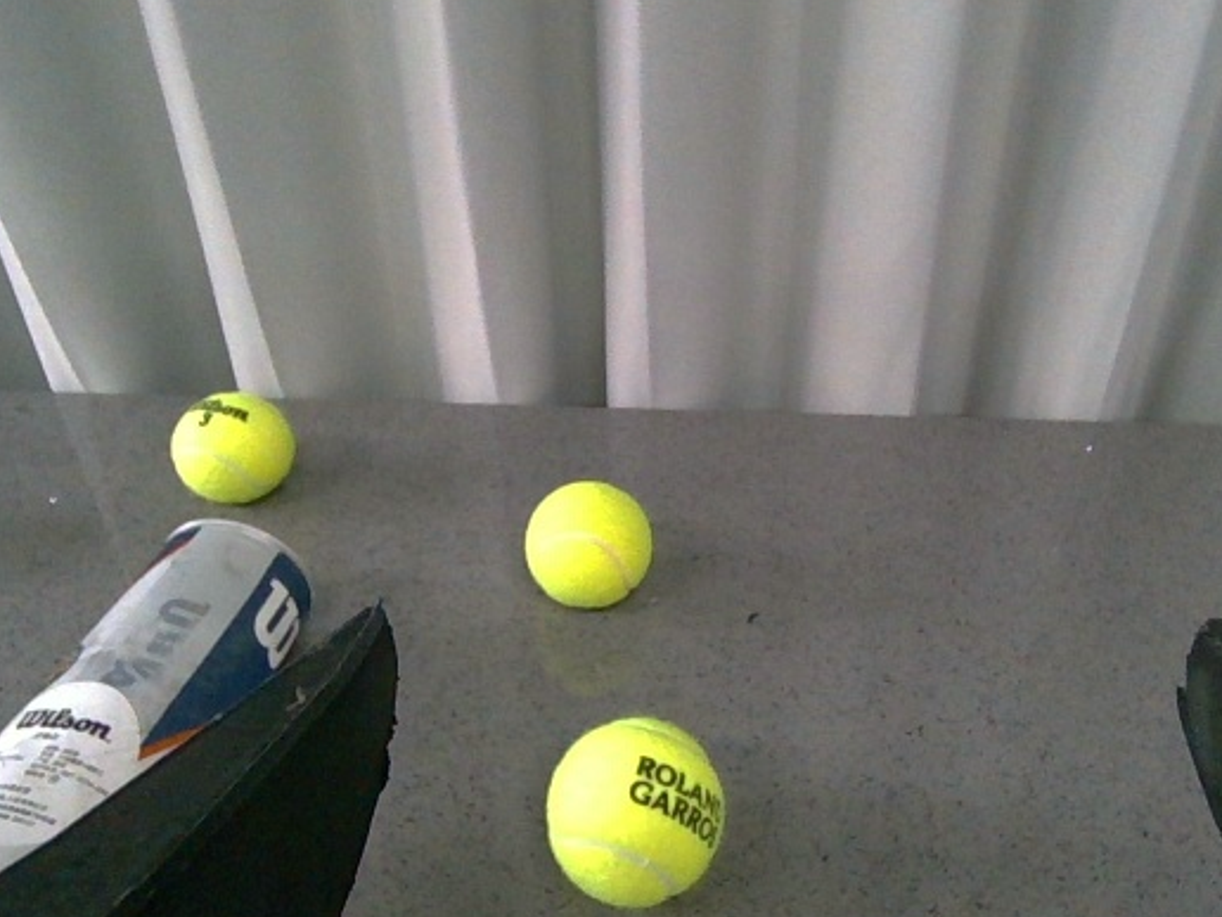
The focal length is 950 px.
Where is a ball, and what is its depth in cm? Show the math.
Position in the image: (635, 790)
Endpoints: (635, 719), (635, 906)
Size in pixels = 906 - 719 = 187 px
Real size ≈ 6.5 cm
Depth = focal length · real size / size in pixels = 950 · 6.5 / 187 = 33.0 cm
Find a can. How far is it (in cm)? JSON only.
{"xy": [214, 612], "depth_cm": 40.9}
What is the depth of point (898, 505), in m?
0.610
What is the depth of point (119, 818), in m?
0.069
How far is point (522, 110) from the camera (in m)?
0.620
